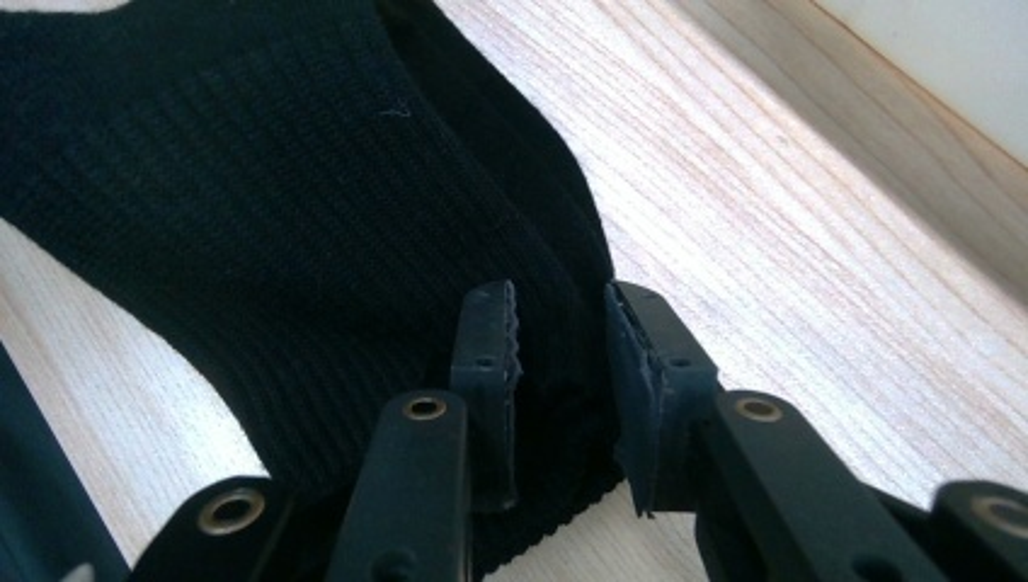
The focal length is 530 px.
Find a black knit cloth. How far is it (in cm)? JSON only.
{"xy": [284, 168], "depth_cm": 9.0}
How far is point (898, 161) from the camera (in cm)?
12.2
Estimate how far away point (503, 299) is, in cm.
9.2
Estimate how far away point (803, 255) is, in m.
0.121
